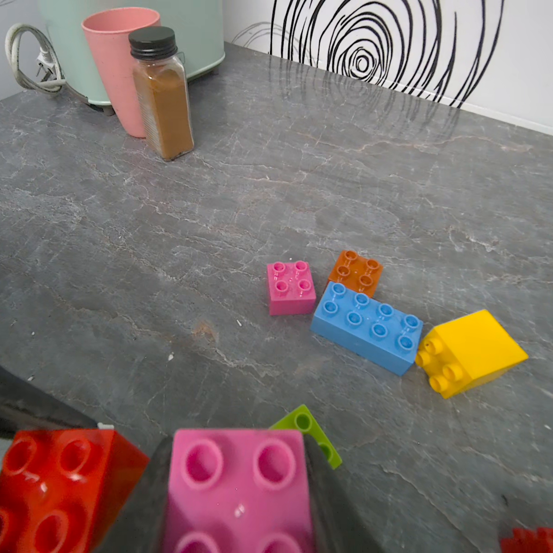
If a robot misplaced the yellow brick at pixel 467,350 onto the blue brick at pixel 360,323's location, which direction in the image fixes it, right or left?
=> Right.
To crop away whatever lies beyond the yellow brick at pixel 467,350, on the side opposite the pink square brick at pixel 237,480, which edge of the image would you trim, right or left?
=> Right.
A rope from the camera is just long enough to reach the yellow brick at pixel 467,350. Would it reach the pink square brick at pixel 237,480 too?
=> Yes.
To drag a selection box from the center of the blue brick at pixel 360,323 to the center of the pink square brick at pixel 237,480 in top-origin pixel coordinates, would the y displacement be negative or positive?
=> Positive.
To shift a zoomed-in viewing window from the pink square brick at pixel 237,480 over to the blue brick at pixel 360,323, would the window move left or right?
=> Right.
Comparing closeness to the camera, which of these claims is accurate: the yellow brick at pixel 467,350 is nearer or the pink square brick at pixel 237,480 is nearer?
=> The pink square brick is nearer.
